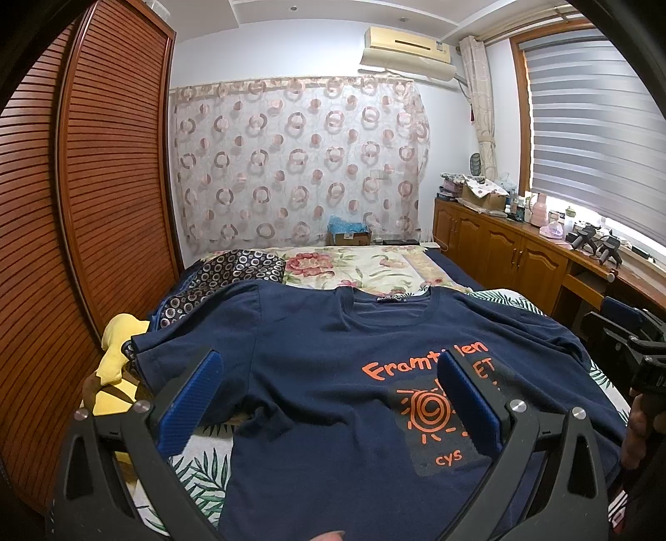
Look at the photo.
Operator: Distance of the spot at pixel (247, 194) from the lens? No need to be exact. Don't use digits.
Robot: One hundred ninety-nine centimetres.
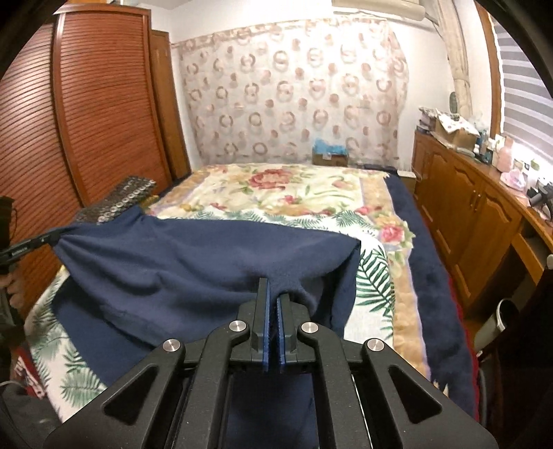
Operator: Distance of the spot at pixel (261, 117) from the lens? No need to be exact. Don't use digits.
Robot: One hundred eighty-eight centimetres.
